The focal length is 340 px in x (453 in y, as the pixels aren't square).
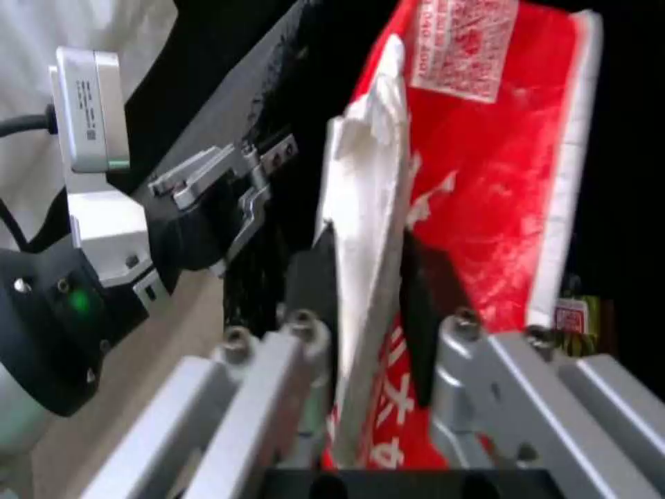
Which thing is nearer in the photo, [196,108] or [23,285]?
[23,285]

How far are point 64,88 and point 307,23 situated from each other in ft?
0.453

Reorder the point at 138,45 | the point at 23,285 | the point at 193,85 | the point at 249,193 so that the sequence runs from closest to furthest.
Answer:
the point at 23,285 < the point at 249,193 < the point at 138,45 < the point at 193,85

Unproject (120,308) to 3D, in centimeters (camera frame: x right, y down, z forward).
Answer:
(-10.8, 2.2, 16.9)

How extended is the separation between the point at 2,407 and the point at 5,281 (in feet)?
0.131

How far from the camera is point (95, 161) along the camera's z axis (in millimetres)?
178

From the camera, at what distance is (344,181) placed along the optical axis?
0.405 feet

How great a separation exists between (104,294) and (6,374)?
1.61 inches

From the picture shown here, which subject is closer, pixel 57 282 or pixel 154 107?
pixel 57 282

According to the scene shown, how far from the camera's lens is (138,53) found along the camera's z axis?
501 millimetres

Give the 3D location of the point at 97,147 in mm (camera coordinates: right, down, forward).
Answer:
(-126, -41, 178)

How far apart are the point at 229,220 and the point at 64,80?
94 millimetres

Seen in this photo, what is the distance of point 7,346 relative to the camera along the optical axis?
0.464ft

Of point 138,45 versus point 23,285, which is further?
point 138,45

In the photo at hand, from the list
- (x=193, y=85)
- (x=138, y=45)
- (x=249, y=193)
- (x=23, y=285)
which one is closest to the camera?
(x=23, y=285)

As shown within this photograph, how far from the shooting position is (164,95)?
1.850ft

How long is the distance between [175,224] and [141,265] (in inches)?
0.88

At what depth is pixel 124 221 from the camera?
0.549ft

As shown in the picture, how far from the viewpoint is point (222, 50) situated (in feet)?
2.022

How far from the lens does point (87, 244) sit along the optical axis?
0.511 ft

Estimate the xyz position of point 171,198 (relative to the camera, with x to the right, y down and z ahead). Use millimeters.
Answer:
(-87, -21, 180)

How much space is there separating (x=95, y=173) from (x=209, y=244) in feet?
0.222

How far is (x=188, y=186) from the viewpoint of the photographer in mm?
173
